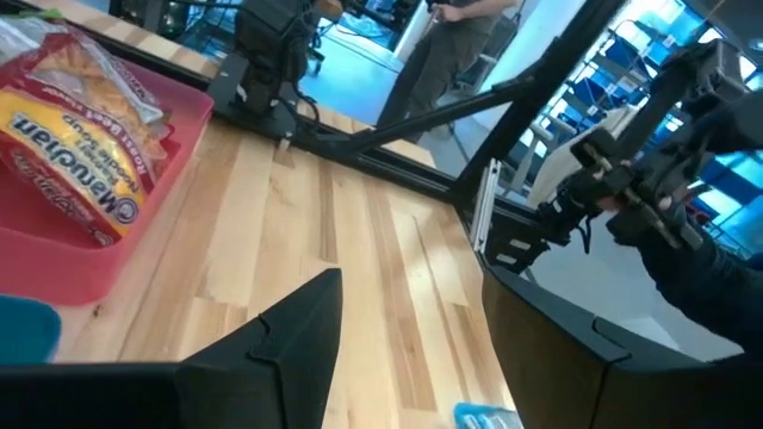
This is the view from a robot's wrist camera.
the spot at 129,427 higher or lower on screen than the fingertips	lower
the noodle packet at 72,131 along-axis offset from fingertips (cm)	17.5
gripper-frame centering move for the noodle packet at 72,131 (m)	left 0.230, then up 0.021
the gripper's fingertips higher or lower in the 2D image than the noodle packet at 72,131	lower
